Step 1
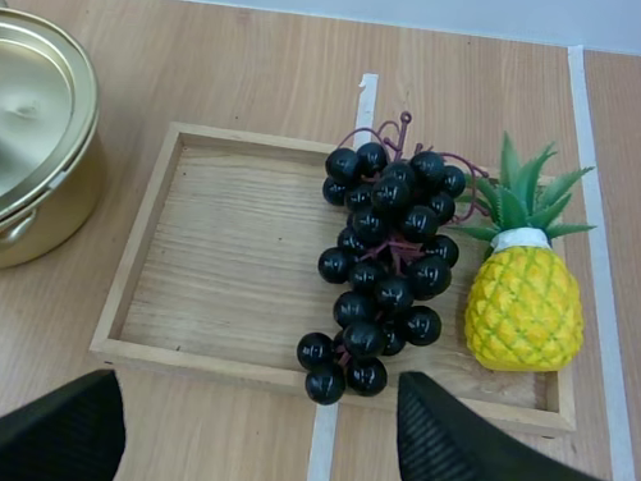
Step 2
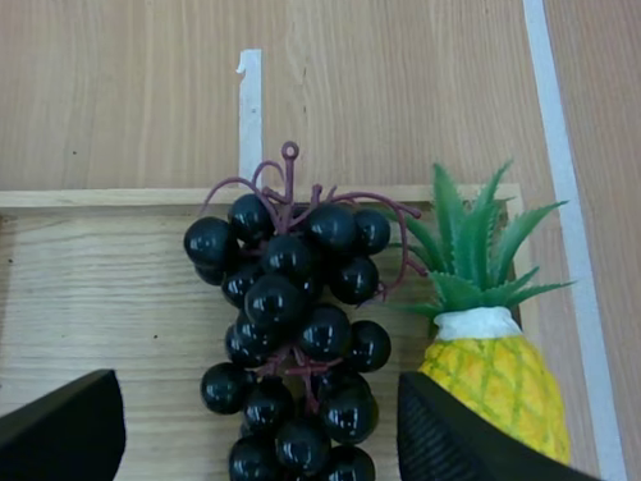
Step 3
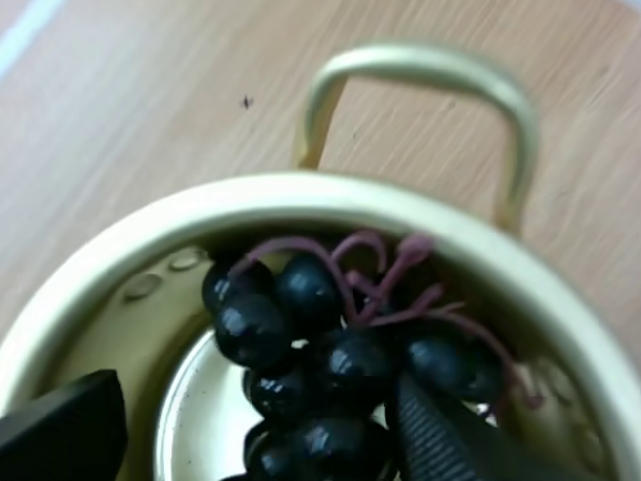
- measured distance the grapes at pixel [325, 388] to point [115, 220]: 13 cm.
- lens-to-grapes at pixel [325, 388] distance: 11 cm.
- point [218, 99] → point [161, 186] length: 4 cm.
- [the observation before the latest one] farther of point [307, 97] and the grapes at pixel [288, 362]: Point [307, 97].
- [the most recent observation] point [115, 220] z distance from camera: 20 cm.
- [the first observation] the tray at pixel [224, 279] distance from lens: 30 cm.
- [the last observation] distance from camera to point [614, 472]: 10 cm.
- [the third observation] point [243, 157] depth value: 20 cm.
